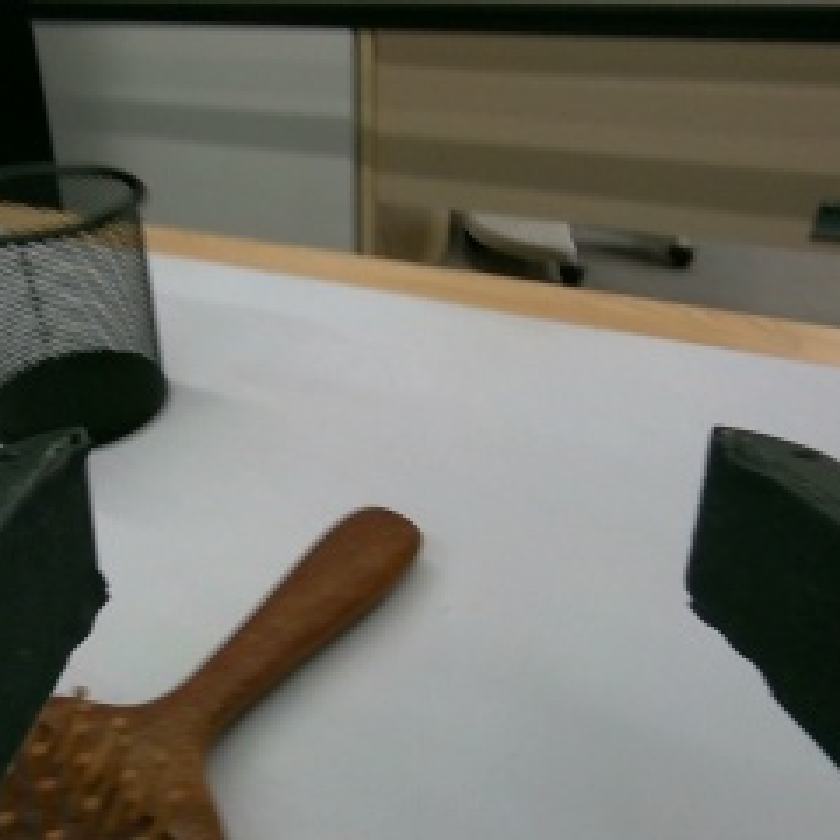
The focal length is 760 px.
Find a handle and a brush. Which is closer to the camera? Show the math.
Handle: pixel (351, 568), depth: about 23.7 cm
Brush: pixel (103, 778), depth: about 17.5 cm
Depths: 17.5 < 23.7
Closer to the camera: brush
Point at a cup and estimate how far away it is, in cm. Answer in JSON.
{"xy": [68, 386], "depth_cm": 30.6}
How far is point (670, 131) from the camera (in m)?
1.26
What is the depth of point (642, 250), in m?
2.11
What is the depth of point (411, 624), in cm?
23.9
